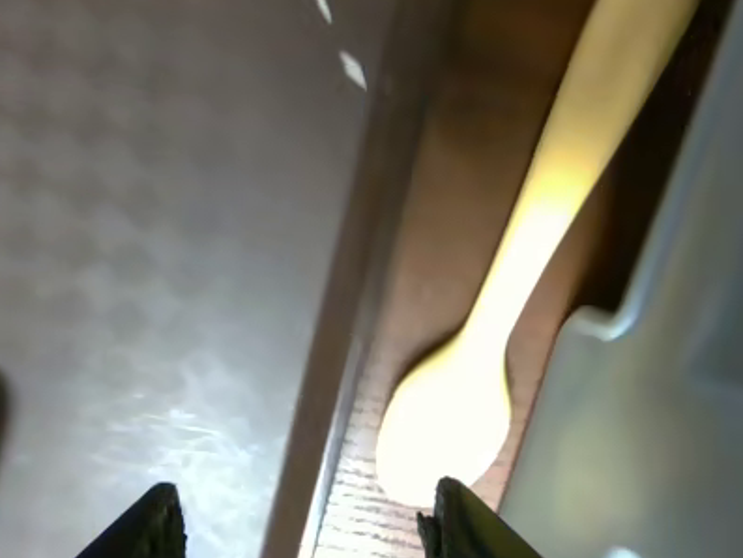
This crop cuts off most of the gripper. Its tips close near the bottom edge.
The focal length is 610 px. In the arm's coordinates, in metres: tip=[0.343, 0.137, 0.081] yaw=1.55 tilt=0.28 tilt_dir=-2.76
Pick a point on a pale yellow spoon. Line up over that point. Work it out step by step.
Pale yellow spoon: at (526, 257)
Where the gripper would land: (329, 377)
Gap right in the image: about 0.054 m
Gap up in the image: about 0.036 m
Image right, in the arm's axes = (cos(yaw), sin(yaw)) = (cos(1.55), sin(1.55)) = (0.021, 1.000)
Image up, in the arm's axes = (-sin(yaw), cos(yaw)) = (-1.000, 0.021)
Move = gap right * image right + gap up * image up = 0.054 * (0.021, 1.000) + 0.036 * (-1.000, 0.021) = (-0.035, 0.055) m
Target = tip + move = (0.343, 0.137) + (-0.035, 0.055) = (0.308, 0.192) m
Length of the move = sqrt((-0.035)^2 + 0.055^2) = 0.065 m
Already lined up (within 0.02 m)? 0.065 >= 0.02, so no
